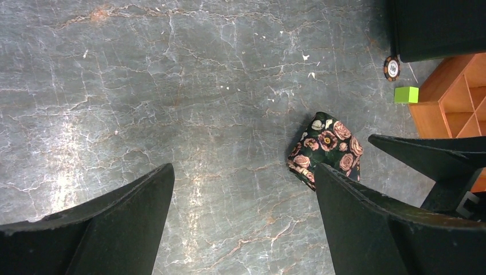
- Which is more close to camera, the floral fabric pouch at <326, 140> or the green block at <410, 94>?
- The floral fabric pouch.
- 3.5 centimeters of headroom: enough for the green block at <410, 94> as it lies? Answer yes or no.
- Yes.
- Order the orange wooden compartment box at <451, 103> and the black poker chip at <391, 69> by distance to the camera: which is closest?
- The black poker chip.
